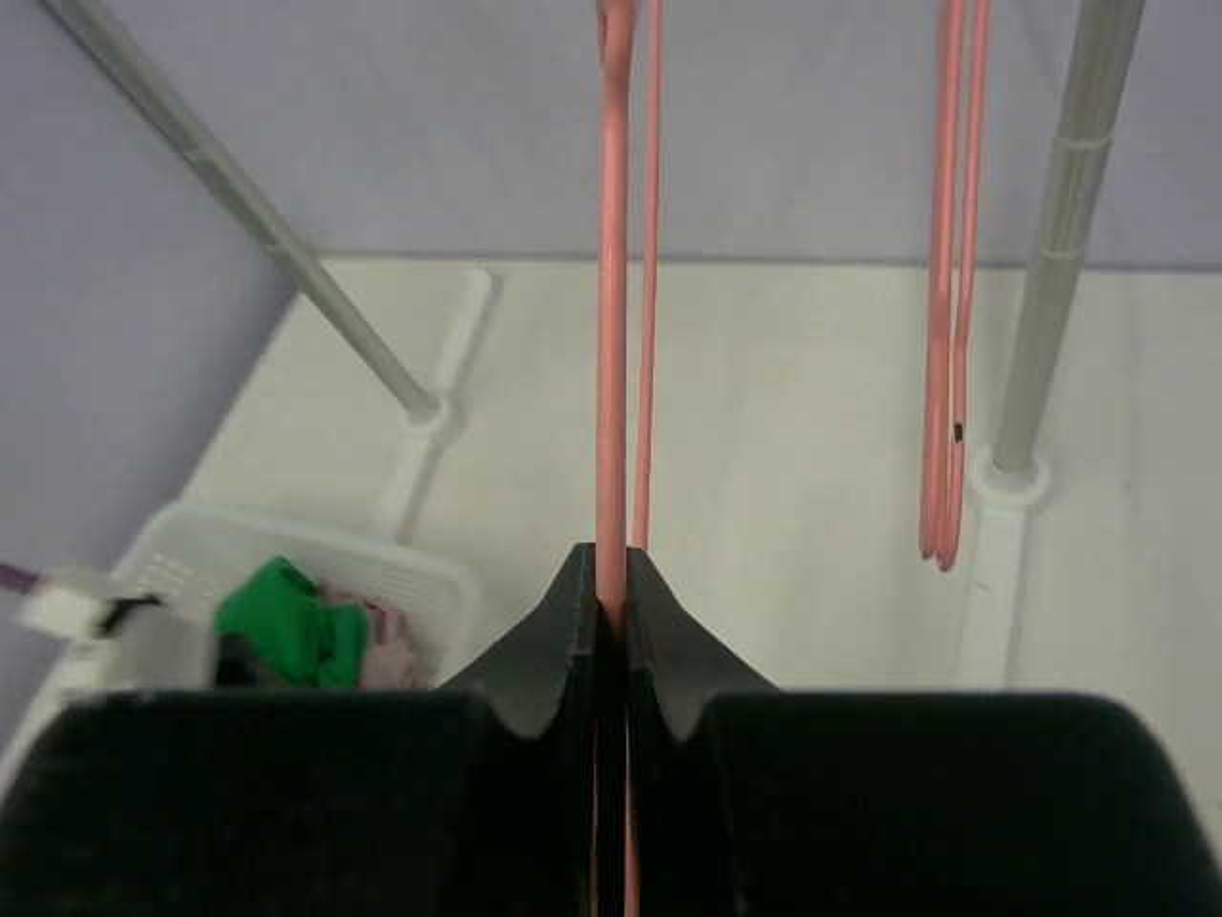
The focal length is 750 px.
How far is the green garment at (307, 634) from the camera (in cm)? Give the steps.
True size ≈ 11.8 cm
Edges: (238, 587), (360, 670)
Apparent size = √((360 - 238)² + (670 - 587)²) = 148 px
Distance = focal length × true size / apparent size = 750 × 11.8 / 148 = 59.8 cm
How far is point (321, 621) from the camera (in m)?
0.567
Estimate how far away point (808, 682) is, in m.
0.534
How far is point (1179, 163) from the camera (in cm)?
53.2
